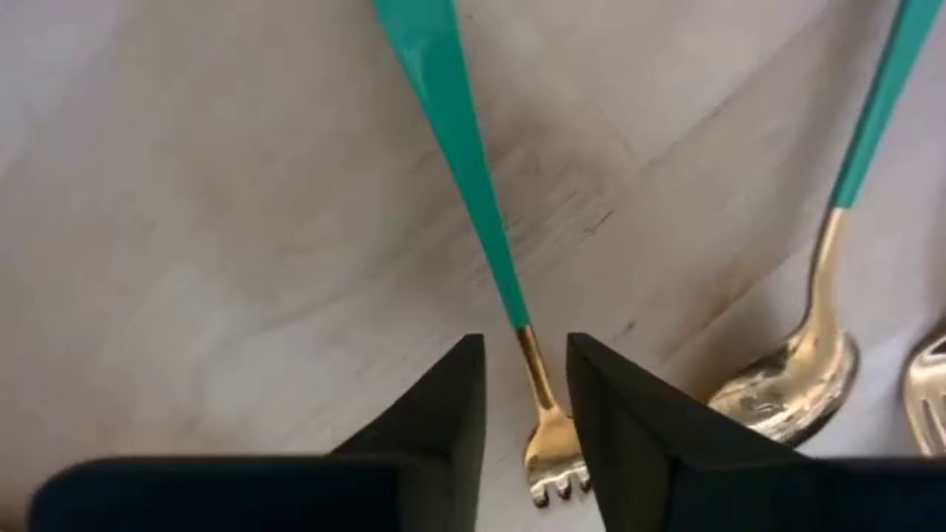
whats the distance gripper tips -> the spoon at [828, 296]
1. 2.3 inches 2. 3.4 inches
2.
lateral/vertical alignment correction for the fork at [498, 262]
Left: 0.2 inches; up: 0.8 inches.
Tell me how far into the scene the fork at [498, 262] sits, measured from the camera.
1. 9.1 inches 2. 4.2 inches 3. 1.9 inches
2.
